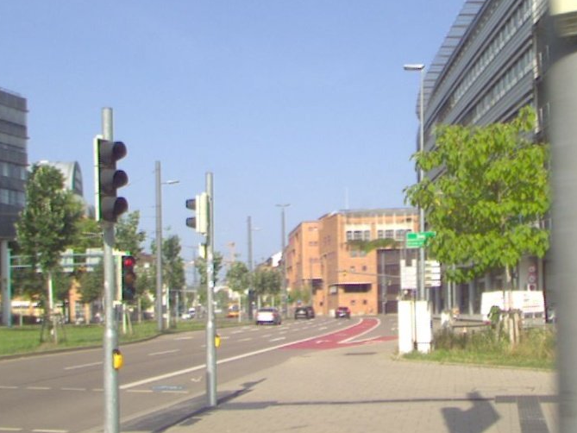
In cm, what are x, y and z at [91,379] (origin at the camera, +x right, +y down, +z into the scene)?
(-413, 330, 1759)

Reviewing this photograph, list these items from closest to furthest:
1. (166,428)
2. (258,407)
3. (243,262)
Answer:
(166,428) → (258,407) → (243,262)

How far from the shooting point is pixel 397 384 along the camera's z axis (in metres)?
14.5

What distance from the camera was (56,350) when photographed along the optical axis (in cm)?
2693

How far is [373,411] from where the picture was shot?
36.2 ft

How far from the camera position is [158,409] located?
12683mm

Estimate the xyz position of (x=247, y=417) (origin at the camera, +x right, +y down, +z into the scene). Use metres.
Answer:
(-0.56, 2.61, 11.27)

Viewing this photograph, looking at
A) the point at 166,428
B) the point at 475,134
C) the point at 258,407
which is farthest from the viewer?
the point at 475,134

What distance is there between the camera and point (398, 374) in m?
16.3

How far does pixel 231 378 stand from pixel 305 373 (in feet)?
5.31

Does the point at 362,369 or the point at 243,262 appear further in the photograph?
the point at 243,262

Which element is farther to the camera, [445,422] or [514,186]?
[514,186]

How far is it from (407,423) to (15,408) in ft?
21.1

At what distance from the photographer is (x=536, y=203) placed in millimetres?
22564

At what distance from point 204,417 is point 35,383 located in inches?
266

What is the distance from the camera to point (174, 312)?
5327 cm

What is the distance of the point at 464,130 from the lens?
71.0 ft

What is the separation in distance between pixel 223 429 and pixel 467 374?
6.84 meters

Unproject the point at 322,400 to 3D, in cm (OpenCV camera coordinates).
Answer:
(51, 270, 1272)

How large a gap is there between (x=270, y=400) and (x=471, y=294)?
204ft

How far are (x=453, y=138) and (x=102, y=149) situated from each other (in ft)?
43.5

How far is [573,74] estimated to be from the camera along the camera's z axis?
8.74ft

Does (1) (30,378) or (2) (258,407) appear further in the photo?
(1) (30,378)
